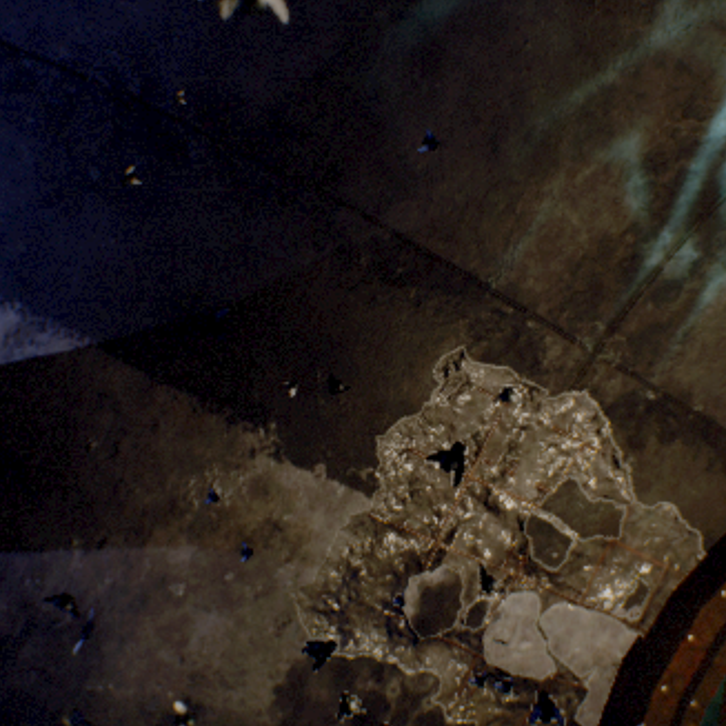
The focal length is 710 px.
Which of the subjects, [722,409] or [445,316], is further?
[722,409]

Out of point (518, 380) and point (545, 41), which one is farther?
point (518, 380)

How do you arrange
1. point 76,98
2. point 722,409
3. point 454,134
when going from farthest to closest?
point 722,409 → point 76,98 → point 454,134

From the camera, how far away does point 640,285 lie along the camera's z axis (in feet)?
9.44

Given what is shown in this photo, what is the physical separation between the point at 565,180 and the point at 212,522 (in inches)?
73.8

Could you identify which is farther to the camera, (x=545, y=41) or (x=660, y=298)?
(x=660, y=298)

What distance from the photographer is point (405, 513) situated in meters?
2.95

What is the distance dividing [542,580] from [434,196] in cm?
177

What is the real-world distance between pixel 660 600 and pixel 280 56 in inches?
115

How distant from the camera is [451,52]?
2438 millimetres

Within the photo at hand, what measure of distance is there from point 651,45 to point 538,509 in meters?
1.90

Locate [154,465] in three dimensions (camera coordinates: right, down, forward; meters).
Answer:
(-0.77, 0.39, 2.76)

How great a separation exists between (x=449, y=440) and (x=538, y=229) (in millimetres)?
930

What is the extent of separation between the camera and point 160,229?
109 inches

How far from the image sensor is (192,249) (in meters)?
2.75

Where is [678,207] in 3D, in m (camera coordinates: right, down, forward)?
(1.25, -0.61, 2.71)

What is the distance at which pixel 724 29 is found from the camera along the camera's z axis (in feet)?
7.53

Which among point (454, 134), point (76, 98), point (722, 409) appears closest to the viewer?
point (454, 134)

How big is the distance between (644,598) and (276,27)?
9.65ft

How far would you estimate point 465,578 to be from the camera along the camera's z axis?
3.05m

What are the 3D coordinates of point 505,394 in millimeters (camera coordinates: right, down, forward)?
(156, 34, 755)

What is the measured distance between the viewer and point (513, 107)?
8.29 ft

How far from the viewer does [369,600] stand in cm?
295
